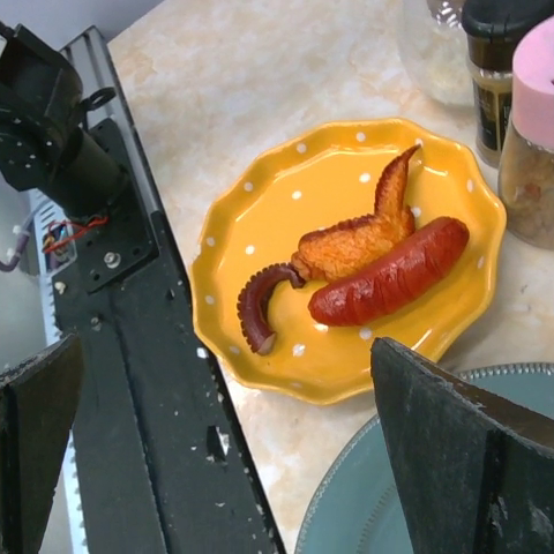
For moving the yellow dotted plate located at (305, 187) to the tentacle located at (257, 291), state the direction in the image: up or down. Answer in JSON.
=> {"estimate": "down"}
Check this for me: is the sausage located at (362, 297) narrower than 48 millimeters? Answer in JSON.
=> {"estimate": true}
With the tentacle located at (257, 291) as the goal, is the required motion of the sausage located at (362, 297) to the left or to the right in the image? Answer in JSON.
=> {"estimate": "left"}
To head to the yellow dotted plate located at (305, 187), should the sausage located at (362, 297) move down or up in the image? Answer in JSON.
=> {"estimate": "up"}
